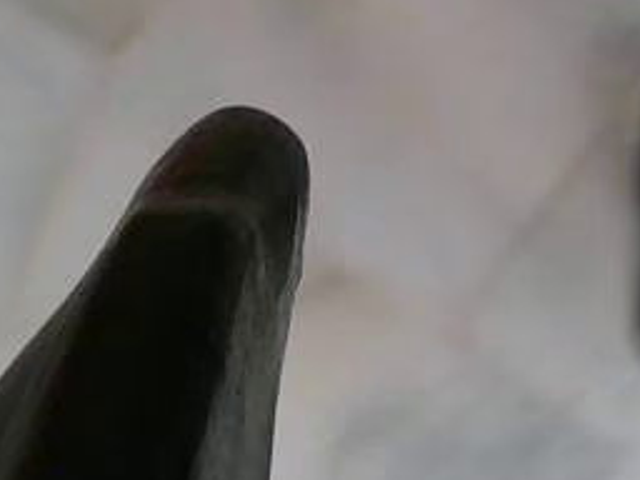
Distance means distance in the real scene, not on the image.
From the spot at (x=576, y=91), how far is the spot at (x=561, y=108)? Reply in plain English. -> Measured in 3D, the distance from the spot at (x=576, y=91) to the spot at (x=561, y=108) is 0.014 meters.
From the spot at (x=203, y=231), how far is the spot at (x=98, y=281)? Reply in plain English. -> Measured in 3D, the distance from the spot at (x=203, y=231) to the spot at (x=98, y=281) is 0.008 meters.
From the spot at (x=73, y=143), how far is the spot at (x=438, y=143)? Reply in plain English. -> Measured in 3D, the distance from the spot at (x=73, y=143) to the spot at (x=438, y=143) is 0.236 meters.
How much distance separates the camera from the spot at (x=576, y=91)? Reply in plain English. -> The distance between the lens and the spot at (x=576, y=91) is 0.609 meters.
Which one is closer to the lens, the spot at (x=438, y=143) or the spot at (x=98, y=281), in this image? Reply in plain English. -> Measured from the camera, the closer of the spot at (x=438, y=143) and the spot at (x=98, y=281) is the spot at (x=98, y=281).
